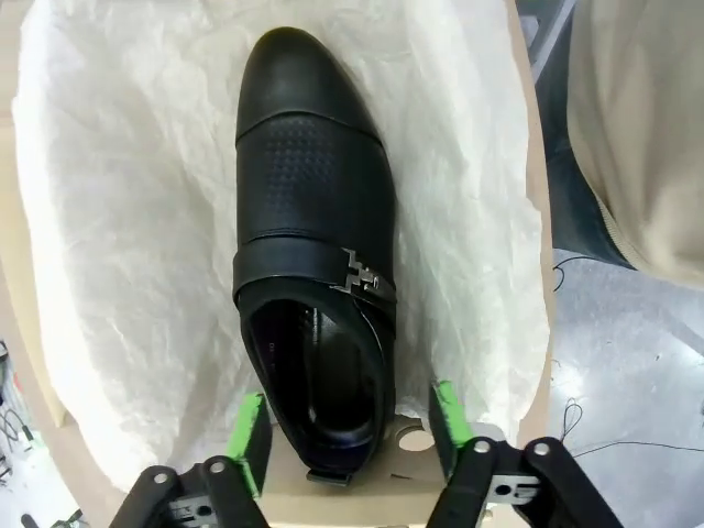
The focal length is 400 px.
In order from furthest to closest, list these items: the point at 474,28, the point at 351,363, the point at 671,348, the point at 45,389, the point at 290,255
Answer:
the point at 671,348
the point at 45,389
the point at 351,363
the point at 290,255
the point at 474,28

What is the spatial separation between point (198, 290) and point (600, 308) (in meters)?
1.231

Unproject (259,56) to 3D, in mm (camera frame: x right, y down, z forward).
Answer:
(-52, -123, 199)

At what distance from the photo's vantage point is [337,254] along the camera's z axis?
18.6 centimetres

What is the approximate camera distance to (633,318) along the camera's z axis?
108.2 cm

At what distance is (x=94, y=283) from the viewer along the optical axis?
0.604 feet

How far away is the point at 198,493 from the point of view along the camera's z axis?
8.8 centimetres

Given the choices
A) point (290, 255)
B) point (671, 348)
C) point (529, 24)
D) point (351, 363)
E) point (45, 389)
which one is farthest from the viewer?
point (671, 348)

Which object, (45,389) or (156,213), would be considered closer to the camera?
(156,213)

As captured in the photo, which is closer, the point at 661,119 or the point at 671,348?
the point at 661,119

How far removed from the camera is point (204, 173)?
260 mm

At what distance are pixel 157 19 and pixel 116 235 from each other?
150 mm

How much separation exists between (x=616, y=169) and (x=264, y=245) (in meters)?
0.278

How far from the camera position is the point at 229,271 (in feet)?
0.919

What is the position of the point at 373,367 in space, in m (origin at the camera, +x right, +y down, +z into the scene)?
(0.011, 0.046, 0.193)

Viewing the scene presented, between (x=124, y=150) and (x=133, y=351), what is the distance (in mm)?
119

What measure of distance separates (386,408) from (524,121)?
162 millimetres

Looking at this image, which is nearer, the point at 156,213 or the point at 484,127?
the point at 484,127

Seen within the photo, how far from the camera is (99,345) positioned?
0.608ft

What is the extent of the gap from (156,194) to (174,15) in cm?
12.8

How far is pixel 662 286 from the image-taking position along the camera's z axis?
1.042 meters

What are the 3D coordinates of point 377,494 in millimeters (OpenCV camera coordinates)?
(15, 124, 202)

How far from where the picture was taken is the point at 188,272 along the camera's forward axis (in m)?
0.248
